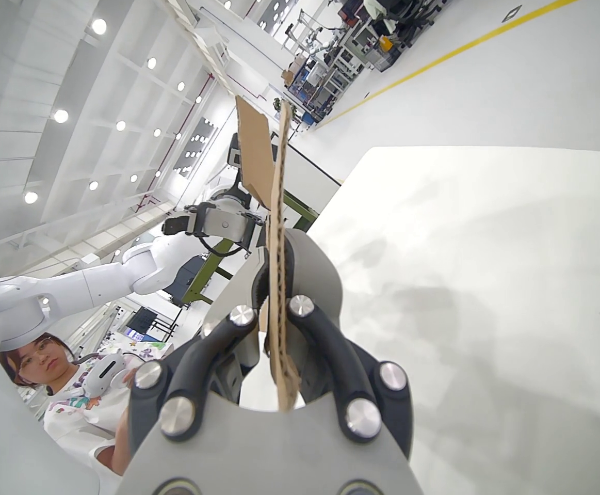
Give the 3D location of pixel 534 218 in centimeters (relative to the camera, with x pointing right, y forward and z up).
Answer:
(20.2, 20.7, 2.5)

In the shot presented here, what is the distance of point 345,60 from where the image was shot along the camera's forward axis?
362.1 cm

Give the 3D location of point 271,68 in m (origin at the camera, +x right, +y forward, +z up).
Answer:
(-0.495, 4.124, 3.155)

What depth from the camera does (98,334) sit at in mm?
4307

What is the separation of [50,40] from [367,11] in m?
4.26

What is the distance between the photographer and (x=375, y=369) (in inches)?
2.82

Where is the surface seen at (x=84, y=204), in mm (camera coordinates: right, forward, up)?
(-4650, 4897, 948)

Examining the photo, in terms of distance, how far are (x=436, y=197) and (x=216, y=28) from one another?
17.609ft

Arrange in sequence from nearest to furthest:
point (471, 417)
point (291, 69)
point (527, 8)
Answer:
point (471, 417) → point (527, 8) → point (291, 69)

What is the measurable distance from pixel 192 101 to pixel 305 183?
605.3cm

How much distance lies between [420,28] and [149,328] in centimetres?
612.7

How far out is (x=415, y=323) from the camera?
0.26 metres

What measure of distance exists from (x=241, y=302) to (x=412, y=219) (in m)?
0.32

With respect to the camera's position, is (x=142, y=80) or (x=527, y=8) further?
(x=142, y=80)

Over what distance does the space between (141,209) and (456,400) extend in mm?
7415

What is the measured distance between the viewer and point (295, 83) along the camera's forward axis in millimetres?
4074

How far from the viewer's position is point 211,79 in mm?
5642

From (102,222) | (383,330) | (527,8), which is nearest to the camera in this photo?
(383,330)

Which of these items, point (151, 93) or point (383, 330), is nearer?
point (383, 330)

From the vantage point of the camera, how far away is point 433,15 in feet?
8.63

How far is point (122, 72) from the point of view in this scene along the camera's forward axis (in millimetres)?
3895

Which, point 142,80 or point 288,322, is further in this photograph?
point 142,80

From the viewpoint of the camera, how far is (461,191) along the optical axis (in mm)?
295
